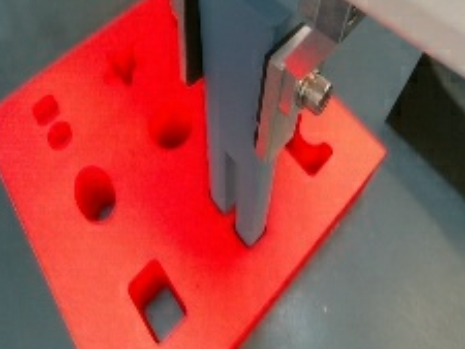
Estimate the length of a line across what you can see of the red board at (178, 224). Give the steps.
Actual span: about 23.8 cm
Endpoints: (17, 92), (271, 301)
Span in the image = sqrt((271 - 17)^2 + (301 - 92)^2) = 329 px
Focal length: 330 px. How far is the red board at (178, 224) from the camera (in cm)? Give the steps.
Depth = focal length * actual span / span in the image = 330 * 23.8 / 329 = 23.9 cm
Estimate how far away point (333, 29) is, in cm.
9.6
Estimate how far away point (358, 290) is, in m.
0.252
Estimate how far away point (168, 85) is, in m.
0.270
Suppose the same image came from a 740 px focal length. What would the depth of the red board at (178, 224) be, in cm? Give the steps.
Depth = focal length * actual span / span in the image = 740 * 23.8 / 329 = 53.5 cm
